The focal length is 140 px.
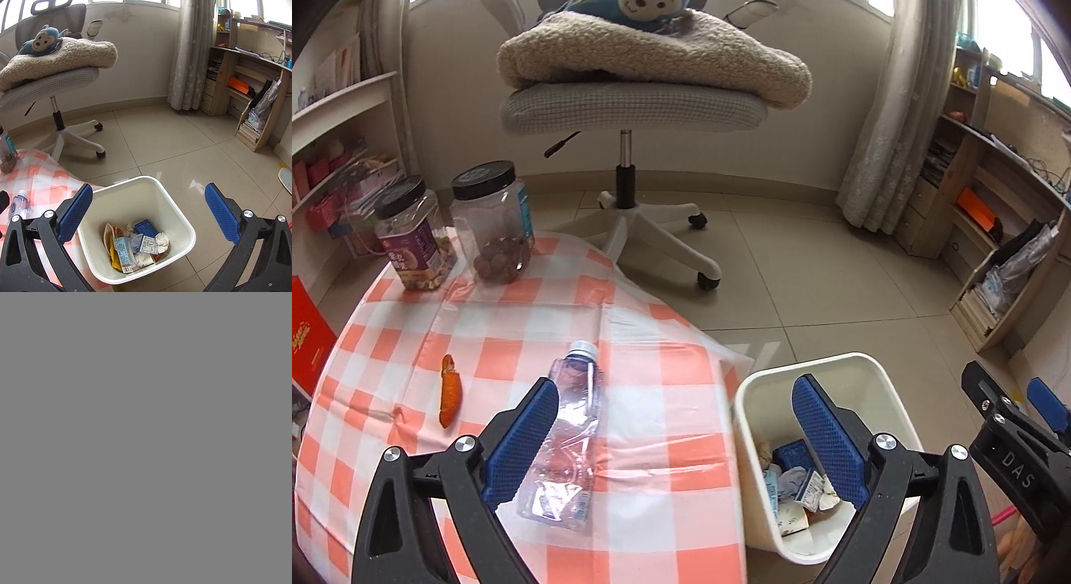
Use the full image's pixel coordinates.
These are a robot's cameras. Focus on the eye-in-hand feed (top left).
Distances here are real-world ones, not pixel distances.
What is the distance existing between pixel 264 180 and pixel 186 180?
56.0 centimetres

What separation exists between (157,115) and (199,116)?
41.8 cm

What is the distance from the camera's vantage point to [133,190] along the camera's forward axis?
0.353 m

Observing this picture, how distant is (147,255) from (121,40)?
1.398 metres

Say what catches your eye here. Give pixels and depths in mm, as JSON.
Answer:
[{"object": "white bin", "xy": [168, 202], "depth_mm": 305}]

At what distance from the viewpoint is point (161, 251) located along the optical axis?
33.7 centimetres

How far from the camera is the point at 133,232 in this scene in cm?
43.8

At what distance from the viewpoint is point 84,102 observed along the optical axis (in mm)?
1151

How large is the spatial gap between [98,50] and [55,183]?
1.580ft

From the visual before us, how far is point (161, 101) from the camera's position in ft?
4.627

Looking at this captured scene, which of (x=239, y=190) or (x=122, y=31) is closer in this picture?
(x=239, y=190)

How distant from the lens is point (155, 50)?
1.072m

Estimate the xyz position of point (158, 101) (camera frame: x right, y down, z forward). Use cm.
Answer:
(13.2, -46.3, 140.6)

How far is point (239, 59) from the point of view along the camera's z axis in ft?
3.209

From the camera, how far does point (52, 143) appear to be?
2.352 feet

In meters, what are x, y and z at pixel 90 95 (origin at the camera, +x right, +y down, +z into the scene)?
(-0.506, -0.456, 1.133)

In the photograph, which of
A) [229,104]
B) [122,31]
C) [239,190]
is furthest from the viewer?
[229,104]

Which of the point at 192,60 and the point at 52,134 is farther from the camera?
the point at 192,60
